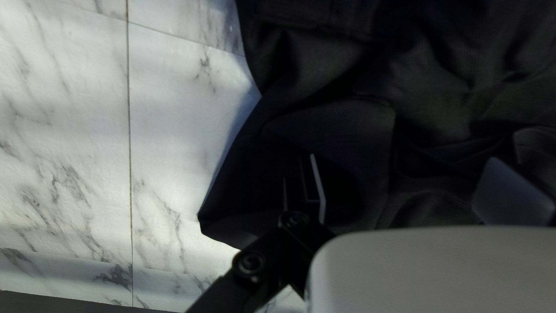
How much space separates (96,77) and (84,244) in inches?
8.90

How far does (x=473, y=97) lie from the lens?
6.64 inches

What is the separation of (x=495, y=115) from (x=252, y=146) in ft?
0.476

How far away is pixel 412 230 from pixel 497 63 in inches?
3.71

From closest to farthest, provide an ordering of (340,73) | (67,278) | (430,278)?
1. (430,278)
2. (340,73)
3. (67,278)

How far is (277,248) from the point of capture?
0.098 m

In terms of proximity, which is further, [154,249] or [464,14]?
[154,249]

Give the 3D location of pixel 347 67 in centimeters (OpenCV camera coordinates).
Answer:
(3.6, -4.2, 14.3)

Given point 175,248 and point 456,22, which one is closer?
point 456,22

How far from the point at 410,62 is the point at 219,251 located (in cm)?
27.6

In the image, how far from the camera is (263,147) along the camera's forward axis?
19.0cm

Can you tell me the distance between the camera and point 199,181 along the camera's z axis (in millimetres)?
244

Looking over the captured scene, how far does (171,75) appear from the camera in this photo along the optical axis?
0.173 metres

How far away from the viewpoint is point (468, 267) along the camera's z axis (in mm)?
66

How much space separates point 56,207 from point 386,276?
0.993ft

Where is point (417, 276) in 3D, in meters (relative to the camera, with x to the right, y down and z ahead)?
(0.031, 0.025, 0.065)

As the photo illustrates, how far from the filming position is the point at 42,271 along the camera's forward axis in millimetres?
379

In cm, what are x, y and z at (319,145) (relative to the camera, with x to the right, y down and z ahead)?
(2.6, -0.6, 16.3)

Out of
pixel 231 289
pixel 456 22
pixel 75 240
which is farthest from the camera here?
pixel 75 240

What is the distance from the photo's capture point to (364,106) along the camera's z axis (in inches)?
5.82

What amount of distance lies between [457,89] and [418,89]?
0.018 m

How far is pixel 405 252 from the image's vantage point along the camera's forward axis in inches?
2.78

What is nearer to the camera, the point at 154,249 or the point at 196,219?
the point at 196,219
